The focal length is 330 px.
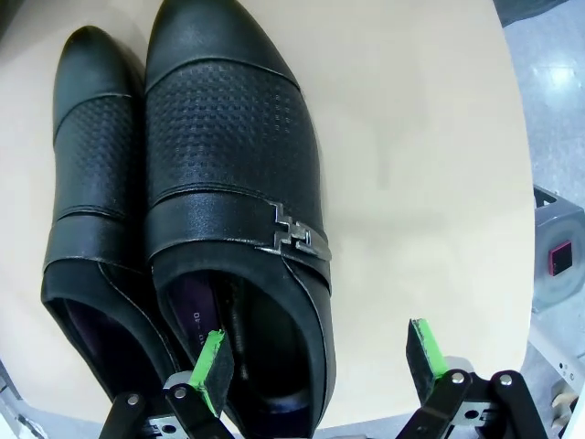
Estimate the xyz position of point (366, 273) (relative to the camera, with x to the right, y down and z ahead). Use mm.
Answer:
(50, 31, 217)

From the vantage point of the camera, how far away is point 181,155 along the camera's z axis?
139mm

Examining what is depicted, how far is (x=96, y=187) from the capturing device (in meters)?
0.146

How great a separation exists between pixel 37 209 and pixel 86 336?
0.497 feet

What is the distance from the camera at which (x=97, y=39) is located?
163 millimetres

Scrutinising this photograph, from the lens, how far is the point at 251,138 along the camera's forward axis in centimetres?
14.7

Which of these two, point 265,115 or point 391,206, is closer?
point 265,115

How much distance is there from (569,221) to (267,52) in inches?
34.89

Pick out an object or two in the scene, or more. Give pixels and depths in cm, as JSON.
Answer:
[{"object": "metal buckle", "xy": [294, 228], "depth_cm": 13.9}]

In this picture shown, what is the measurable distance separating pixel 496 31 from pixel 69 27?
326mm

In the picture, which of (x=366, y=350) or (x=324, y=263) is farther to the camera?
(x=366, y=350)

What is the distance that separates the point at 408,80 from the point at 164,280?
0.179m

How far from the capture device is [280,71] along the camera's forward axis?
0.536 ft

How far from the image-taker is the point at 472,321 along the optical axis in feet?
0.723

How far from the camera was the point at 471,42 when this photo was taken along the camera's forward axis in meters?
0.175

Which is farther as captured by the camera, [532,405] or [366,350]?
[366,350]

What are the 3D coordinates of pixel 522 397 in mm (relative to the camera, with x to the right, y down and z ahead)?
(67, 49, 71)

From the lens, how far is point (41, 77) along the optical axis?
0.661 feet
